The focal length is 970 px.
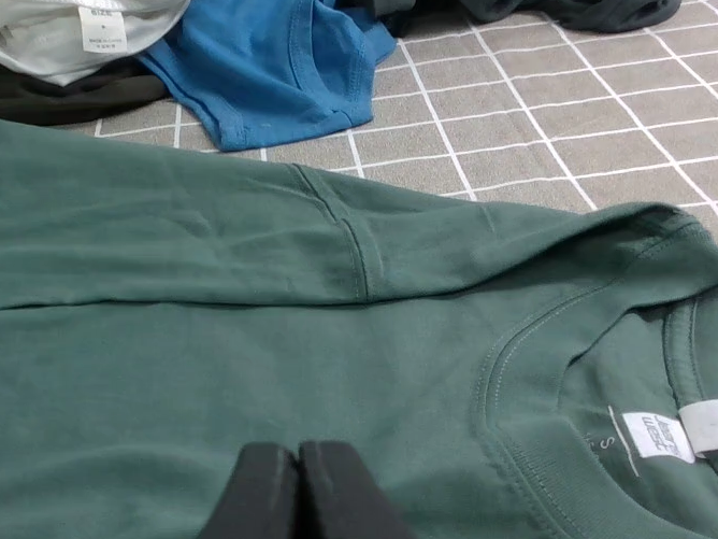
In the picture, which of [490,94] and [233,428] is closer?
[233,428]

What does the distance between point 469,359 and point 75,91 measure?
32.0 centimetres

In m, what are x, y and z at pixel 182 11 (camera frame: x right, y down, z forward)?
(-0.107, -0.157, 0.586)

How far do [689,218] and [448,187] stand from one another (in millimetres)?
117

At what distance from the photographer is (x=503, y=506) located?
0.318 metres

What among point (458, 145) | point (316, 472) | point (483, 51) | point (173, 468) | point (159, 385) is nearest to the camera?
point (316, 472)

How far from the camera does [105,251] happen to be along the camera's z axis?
17.81 inches

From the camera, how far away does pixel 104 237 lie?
18.32 inches

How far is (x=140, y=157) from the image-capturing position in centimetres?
51.4

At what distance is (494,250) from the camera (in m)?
0.429

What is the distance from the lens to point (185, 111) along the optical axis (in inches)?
22.83

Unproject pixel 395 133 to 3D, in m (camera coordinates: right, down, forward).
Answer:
(0.019, -0.074, 0.533)

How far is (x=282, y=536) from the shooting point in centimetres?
9.1

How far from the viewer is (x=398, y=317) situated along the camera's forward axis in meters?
0.406

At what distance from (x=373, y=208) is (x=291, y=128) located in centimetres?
9.8

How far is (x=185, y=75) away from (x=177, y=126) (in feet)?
0.138

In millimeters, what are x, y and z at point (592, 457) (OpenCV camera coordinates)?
(76, 62, 331)

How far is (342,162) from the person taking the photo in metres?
0.510

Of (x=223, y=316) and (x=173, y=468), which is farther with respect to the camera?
(x=223, y=316)

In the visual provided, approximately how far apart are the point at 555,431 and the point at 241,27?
1.160 ft

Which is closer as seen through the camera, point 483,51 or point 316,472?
point 316,472

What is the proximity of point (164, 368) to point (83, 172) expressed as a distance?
16.8 centimetres

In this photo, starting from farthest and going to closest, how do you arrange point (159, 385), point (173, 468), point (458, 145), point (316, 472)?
point (458, 145) → point (159, 385) → point (173, 468) → point (316, 472)
